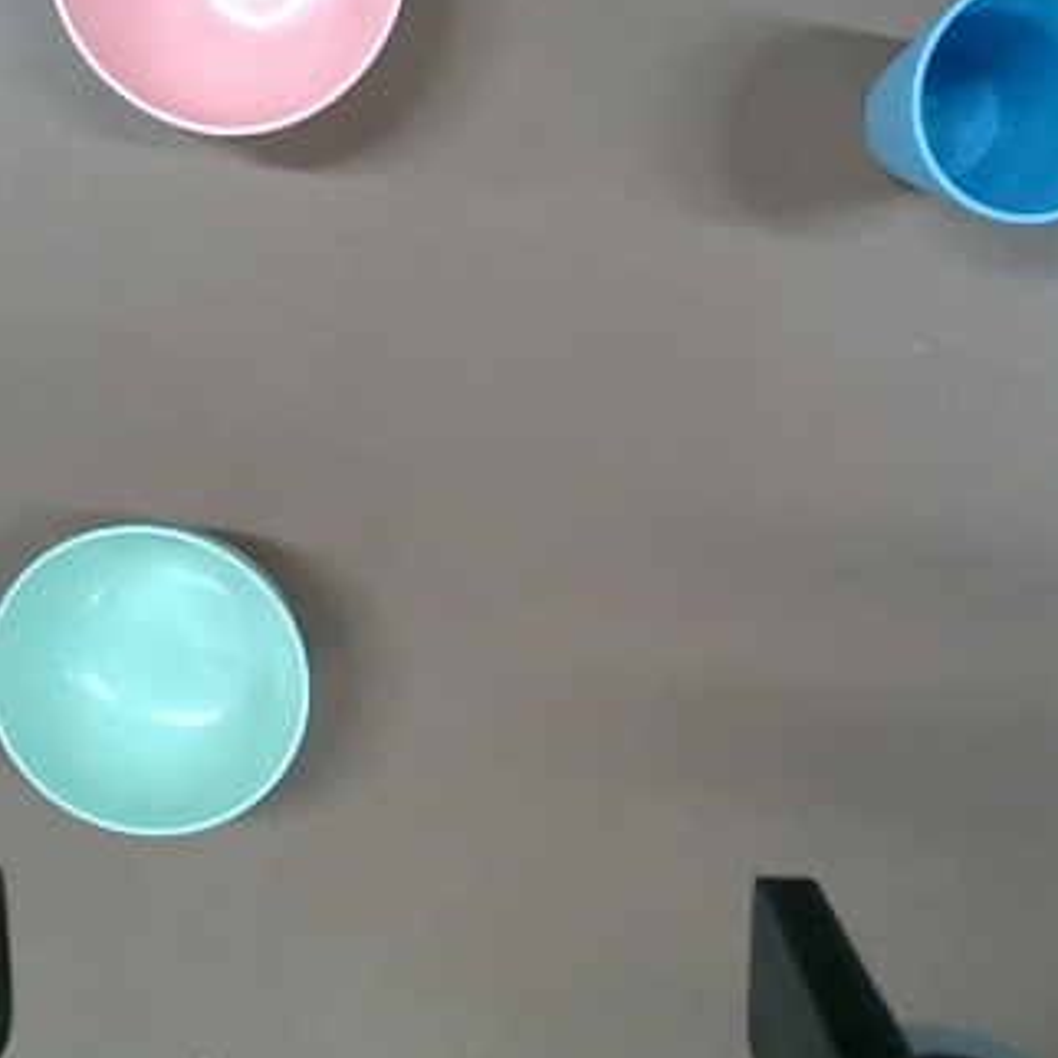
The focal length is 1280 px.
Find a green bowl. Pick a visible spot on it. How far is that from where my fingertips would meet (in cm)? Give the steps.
Where the fingertips would meet: at (391, 905), depth ~ 16.4 cm
Green bowl: at (149, 685), depth ~ 57.4 cm
Forward = object depth - fingertip depth = 57.4 - 16.4 = 41.0 cm
Right of the fingertips ~ -13.6 cm
Down from the fingertips ~ 5.0 cm
Total distance = sqrt(forward**2 + right**2 + down**2) = sqrt(41.0**2 + (-13.6)**2 + 5.0**2) = 43.5 cm
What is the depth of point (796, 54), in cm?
52.1
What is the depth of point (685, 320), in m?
0.541
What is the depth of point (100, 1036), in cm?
61.0
